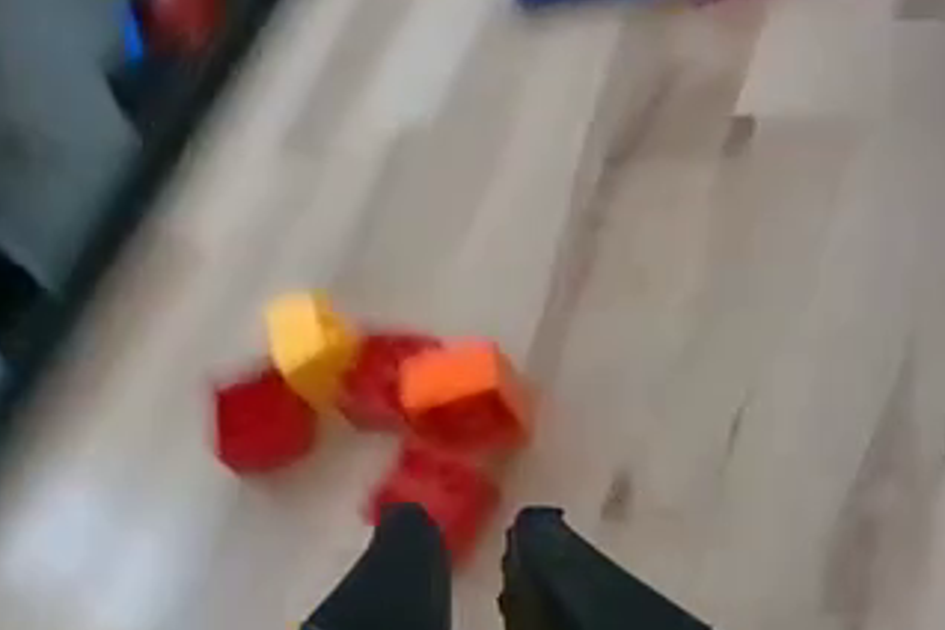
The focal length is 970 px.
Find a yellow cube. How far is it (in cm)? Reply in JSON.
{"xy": [310, 337], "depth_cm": 34.0}
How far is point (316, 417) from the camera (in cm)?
35.9
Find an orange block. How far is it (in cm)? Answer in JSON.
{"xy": [462, 387], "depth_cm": 29.8}
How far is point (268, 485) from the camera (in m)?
0.35
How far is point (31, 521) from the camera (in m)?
0.40
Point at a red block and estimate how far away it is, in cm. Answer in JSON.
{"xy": [265, 417], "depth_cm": 34.3}
